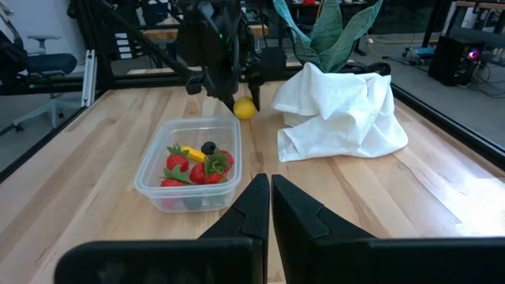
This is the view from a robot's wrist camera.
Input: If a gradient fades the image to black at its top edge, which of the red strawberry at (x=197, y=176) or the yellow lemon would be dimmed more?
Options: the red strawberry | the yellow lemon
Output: the yellow lemon
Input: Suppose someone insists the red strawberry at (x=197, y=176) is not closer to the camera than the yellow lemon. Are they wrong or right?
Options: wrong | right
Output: wrong
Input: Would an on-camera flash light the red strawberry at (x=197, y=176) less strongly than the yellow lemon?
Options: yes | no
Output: no
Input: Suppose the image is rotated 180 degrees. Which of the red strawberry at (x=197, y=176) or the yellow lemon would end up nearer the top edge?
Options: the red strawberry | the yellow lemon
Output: the red strawberry
